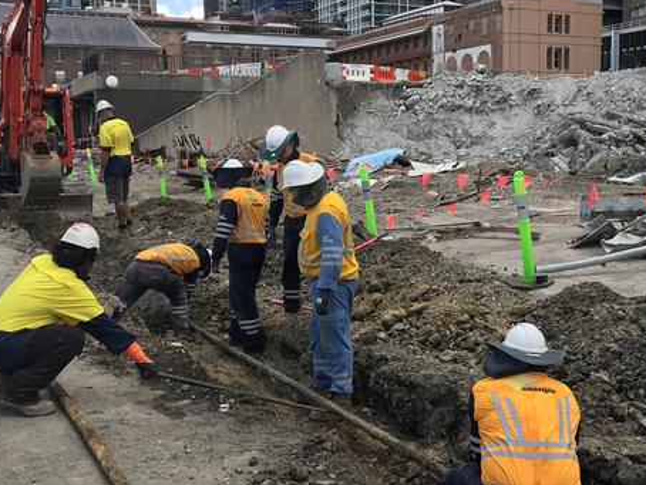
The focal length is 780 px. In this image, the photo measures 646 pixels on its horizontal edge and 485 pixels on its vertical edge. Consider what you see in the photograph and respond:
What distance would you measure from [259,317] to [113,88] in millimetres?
29101

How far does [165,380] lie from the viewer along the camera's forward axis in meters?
6.64

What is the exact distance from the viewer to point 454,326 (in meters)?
6.73

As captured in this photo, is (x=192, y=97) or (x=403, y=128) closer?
(x=403, y=128)

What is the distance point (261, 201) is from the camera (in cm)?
750

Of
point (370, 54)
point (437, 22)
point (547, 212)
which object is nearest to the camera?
point (547, 212)

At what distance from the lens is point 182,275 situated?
7988mm

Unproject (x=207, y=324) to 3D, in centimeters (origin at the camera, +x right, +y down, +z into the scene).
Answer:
(-133, 95, 900)

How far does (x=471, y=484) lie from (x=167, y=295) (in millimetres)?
4993

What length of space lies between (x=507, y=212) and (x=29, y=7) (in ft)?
29.8

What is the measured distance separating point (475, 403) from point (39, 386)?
128 inches

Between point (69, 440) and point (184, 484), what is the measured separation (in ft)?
3.33

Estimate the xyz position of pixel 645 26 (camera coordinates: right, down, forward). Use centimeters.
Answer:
(3035, -2036, 7318)

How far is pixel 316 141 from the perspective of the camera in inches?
1069

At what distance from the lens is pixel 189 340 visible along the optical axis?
8.33 meters

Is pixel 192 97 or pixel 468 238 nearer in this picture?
pixel 468 238

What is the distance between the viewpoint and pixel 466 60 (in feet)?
172

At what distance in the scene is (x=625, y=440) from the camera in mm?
4621

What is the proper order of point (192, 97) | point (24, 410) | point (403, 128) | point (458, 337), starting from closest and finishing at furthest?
point (24, 410) → point (458, 337) → point (403, 128) → point (192, 97)

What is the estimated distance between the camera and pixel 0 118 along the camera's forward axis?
1625cm

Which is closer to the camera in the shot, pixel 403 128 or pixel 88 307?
pixel 88 307

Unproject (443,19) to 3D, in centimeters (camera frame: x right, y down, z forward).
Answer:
(862, -1598, 5614)

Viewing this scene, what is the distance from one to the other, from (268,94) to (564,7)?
31616mm
